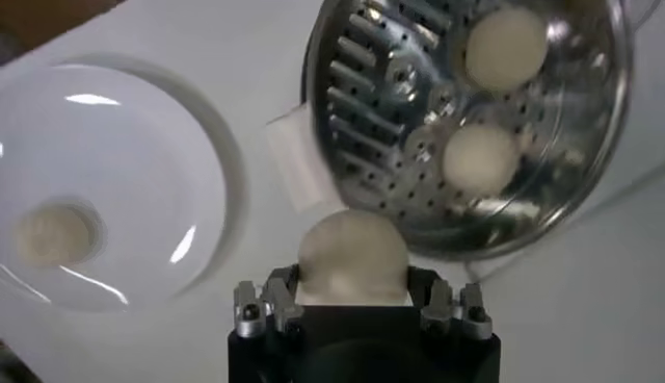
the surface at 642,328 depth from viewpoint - 53.3 centimeters
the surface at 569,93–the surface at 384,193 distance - 21.9 centimeters
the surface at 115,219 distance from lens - 46.6 centimeters
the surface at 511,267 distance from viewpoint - 57.1 centimeters
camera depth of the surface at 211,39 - 44.3 centimeters
